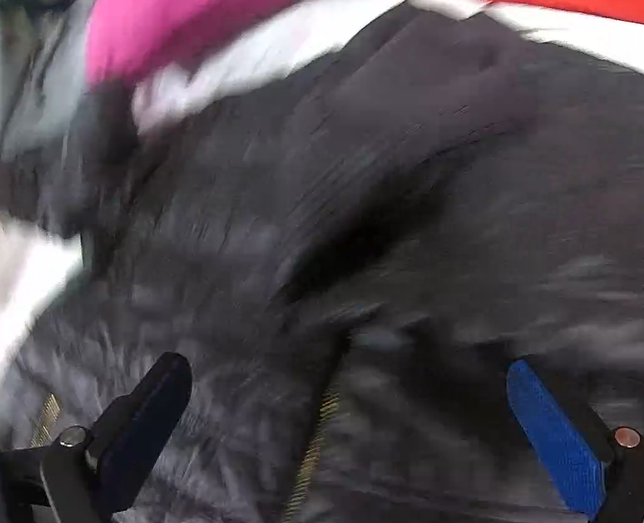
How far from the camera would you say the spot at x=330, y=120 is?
226 mm

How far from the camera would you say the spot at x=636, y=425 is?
105 mm

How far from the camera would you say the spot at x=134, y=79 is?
336 mm

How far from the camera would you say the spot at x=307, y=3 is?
324 mm

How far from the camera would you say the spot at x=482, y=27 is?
263 mm

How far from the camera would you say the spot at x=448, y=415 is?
145 mm

